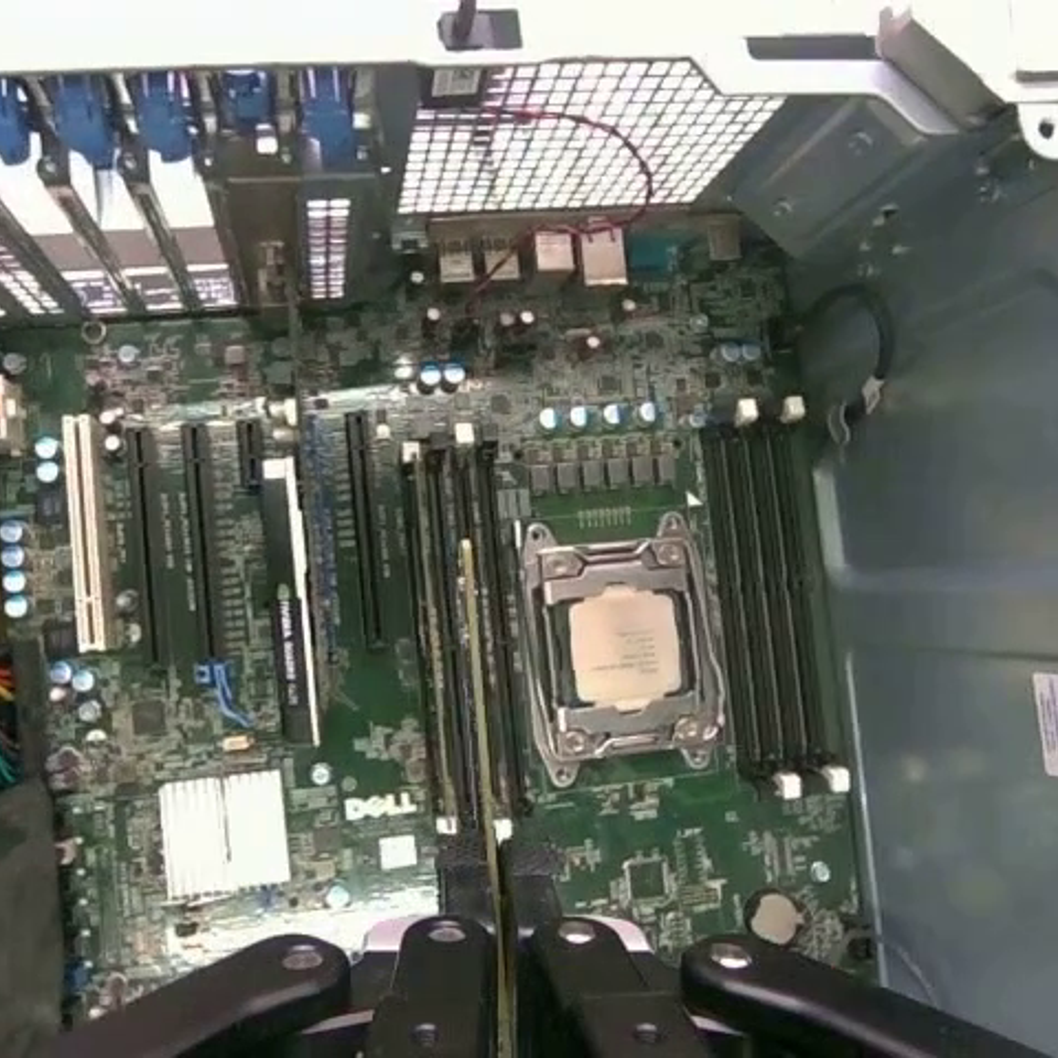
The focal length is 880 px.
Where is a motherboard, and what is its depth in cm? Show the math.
Pixel: (406, 571)
Endpoints: (46, 675), (820, 592)
Apparent span = √((820 − 46)² + (675 − 592)²) = 778 px
True span ≈ 30.4 cm
Distance from the camera = focal length × true span / apparent span = 880 × 30.4 / 778 = 34.4 cm
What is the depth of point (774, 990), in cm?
10.1
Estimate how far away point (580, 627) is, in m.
0.34
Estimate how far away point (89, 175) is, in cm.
23.1
